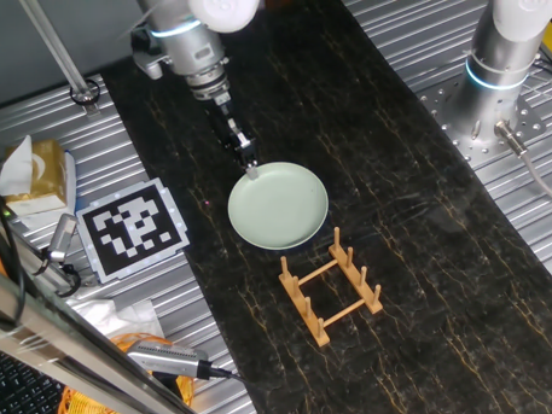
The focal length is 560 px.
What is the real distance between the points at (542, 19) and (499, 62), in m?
0.115
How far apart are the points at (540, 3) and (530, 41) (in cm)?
9.1
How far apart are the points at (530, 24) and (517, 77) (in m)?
0.140
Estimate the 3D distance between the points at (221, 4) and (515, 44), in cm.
51.0
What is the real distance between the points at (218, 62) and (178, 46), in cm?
6.9
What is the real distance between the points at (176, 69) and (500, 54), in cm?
56.8
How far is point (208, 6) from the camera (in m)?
0.764
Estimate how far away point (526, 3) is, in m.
0.891
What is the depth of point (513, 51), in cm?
99.0
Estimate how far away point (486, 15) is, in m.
0.982
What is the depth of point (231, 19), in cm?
77.9
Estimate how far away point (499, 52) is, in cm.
99.9
